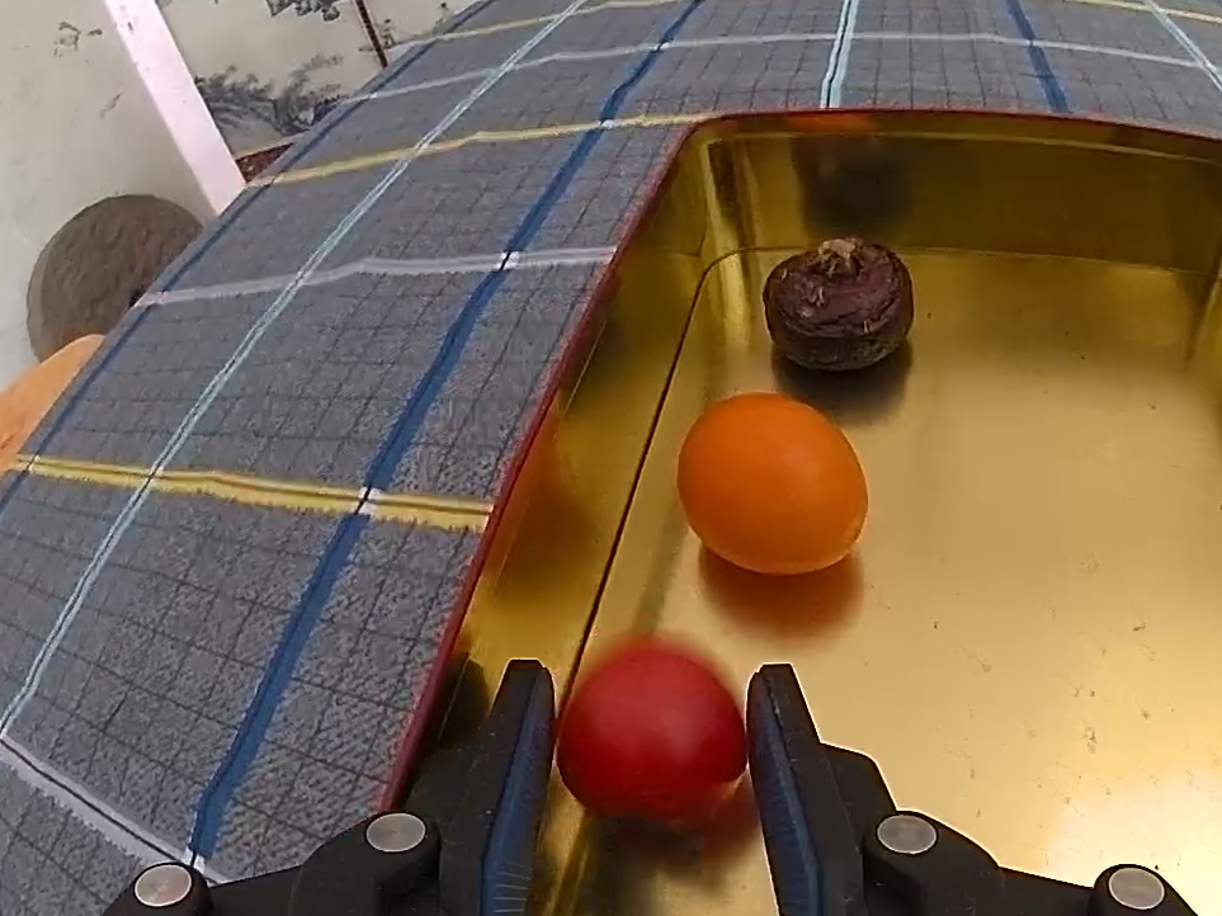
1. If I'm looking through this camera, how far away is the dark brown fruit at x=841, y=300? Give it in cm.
The camera is 18.2 cm from the dark brown fruit at x=841, y=300.
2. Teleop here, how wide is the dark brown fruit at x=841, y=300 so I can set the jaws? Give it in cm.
The dark brown fruit at x=841, y=300: about 3.8 cm.
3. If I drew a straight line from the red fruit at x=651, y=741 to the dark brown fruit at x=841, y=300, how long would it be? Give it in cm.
Just about 12.4 cm.
